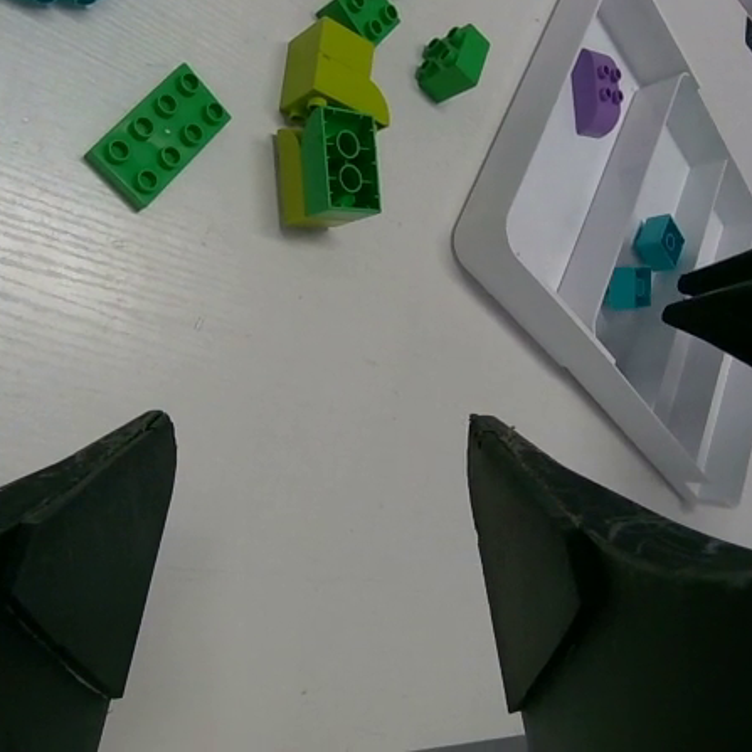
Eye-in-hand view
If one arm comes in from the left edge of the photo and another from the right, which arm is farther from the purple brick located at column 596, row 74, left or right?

left

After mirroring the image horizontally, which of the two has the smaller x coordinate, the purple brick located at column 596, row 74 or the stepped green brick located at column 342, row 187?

the purple brick

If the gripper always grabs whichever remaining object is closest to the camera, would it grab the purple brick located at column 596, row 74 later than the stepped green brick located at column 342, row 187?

yes

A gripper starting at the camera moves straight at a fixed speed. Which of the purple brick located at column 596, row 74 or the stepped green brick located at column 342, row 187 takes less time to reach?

the stepped green brick

